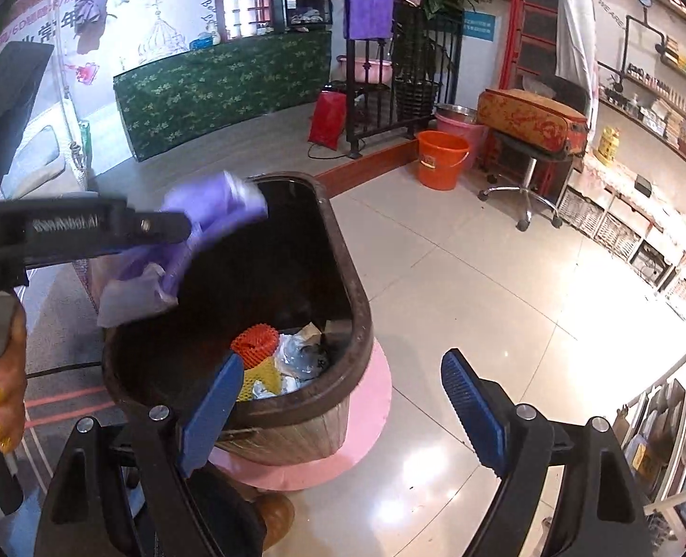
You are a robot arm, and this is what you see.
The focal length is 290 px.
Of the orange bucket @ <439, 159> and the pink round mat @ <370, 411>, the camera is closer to the pink round mat.
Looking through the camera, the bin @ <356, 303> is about 19 centimeters away.
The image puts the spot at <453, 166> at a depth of 131 centimeters.
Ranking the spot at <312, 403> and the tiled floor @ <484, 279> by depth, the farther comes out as the tiled floor @ <484, 279>.
